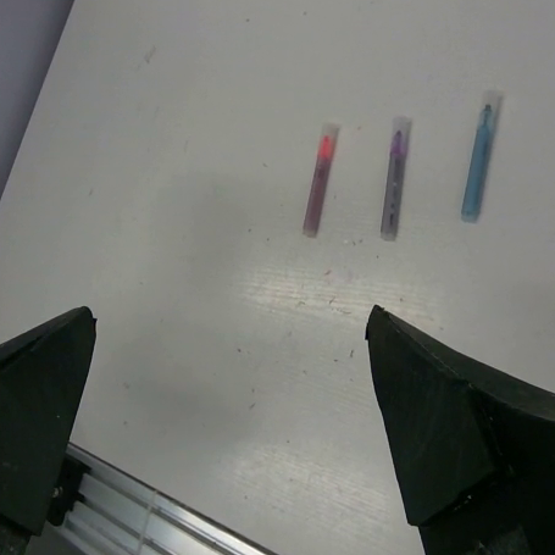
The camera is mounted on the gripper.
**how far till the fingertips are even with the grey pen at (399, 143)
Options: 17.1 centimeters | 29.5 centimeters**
29.5 centimeters

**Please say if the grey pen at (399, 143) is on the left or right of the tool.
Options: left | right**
right

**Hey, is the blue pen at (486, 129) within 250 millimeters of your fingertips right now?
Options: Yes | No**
No

